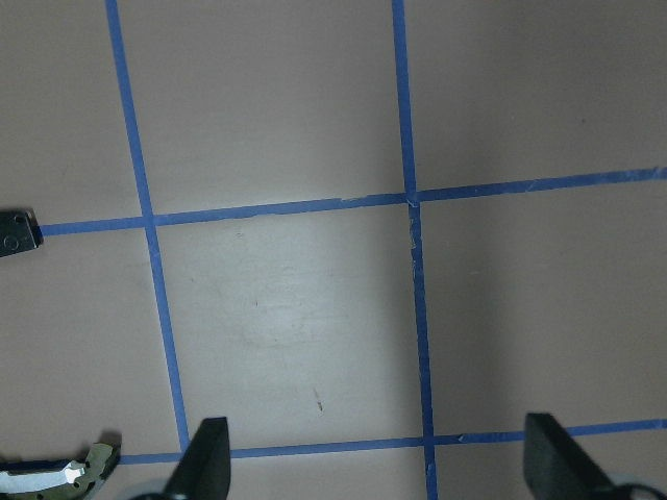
please estimate depth for point x=231, y=260
Round it. Say it as you would aloud.

forty-five centimetres

Say how far point x=231, y=260 is from point x=540, y=50. Round it. Say it as you would aloud.

thirty-two centimetres

From this vantage point, how far off is point x=540, y=50? Round it. Say it as you would aloud.

forty centimetres

Give me the range from the camera to point x=392, y=405. Round it. Say it as you would aloud.

forty-nine centimetres

How long would a straight line from point x=530, y=33 to point x=5, y=394 be? Round it. Say it as you would aloud.

sixty centimetres

How far away does point x=25, y=289 sit from the point where this was shot? Round it. Say it as you would aloud.

forty-seven centimetres

